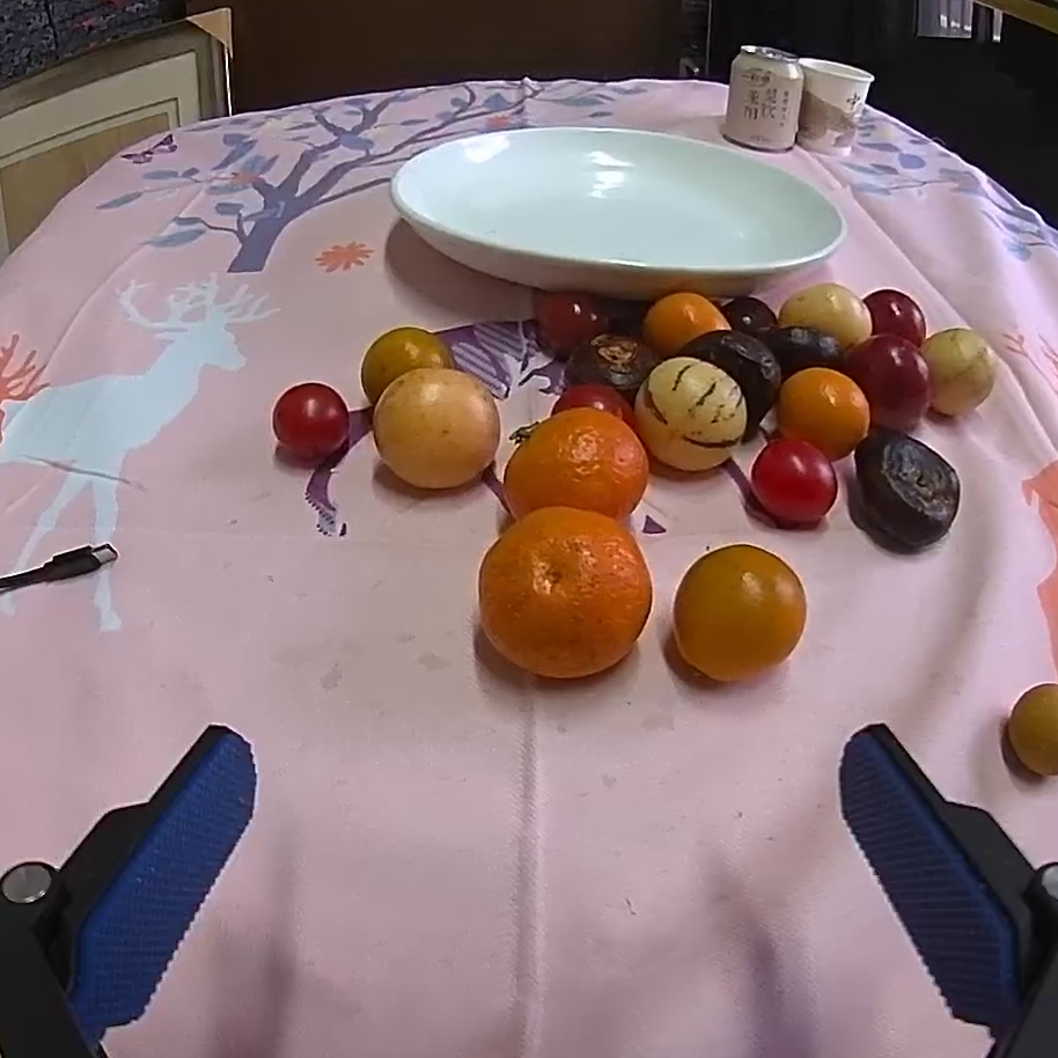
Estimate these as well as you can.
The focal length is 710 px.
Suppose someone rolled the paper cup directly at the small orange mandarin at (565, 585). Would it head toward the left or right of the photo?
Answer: left
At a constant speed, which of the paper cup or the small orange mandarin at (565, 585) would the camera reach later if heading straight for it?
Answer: the paper cup
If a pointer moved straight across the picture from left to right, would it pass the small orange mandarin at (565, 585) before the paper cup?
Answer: yes
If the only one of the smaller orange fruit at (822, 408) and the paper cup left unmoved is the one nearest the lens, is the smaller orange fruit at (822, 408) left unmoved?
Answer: yes
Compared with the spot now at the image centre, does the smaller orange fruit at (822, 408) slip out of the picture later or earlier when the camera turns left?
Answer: earlier
